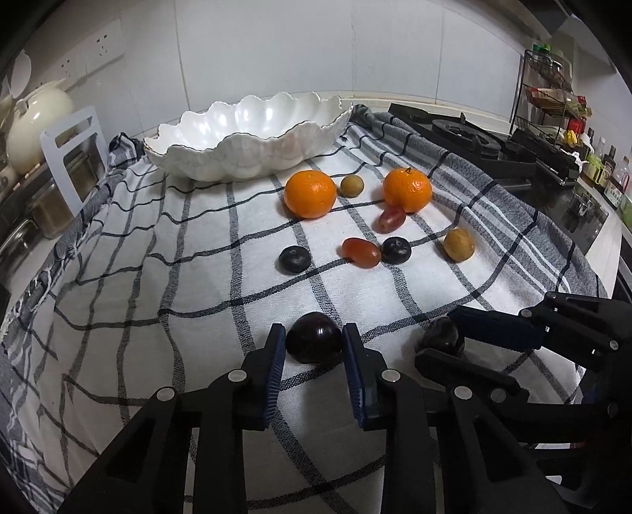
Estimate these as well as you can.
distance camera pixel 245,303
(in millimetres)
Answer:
I'd say 153 mm.
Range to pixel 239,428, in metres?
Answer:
The camera is 0.060 m from pixel 239,428.
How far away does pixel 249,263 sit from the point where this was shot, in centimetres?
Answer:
Looks like 17.6 cm.
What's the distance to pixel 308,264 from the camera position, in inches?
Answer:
Maybe 6.7 in.
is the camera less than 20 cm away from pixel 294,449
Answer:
yes
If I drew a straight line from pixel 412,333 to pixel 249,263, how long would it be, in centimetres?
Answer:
Around 12.3 cm.
